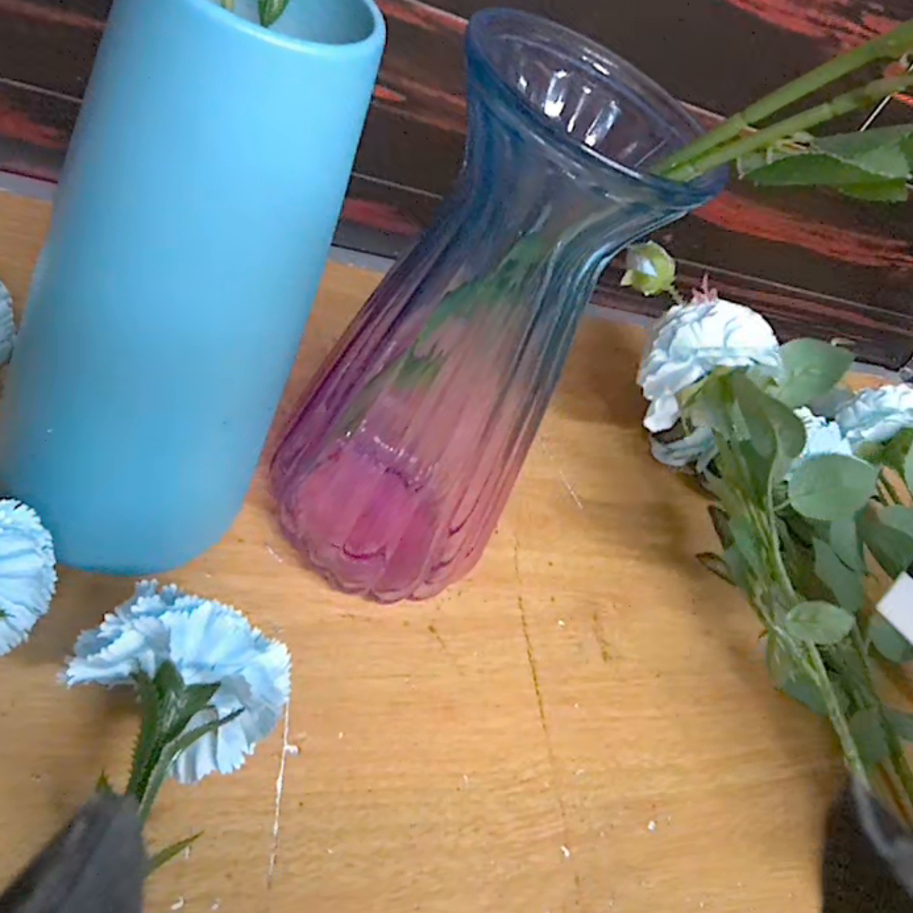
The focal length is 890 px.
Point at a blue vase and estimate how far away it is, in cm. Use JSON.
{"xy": [207, 170], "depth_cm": 24.4}
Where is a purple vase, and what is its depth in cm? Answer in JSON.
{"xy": [399, 449], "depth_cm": 34.0}
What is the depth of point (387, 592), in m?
0.37
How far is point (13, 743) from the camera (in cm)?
28.4
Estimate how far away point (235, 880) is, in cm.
28.5
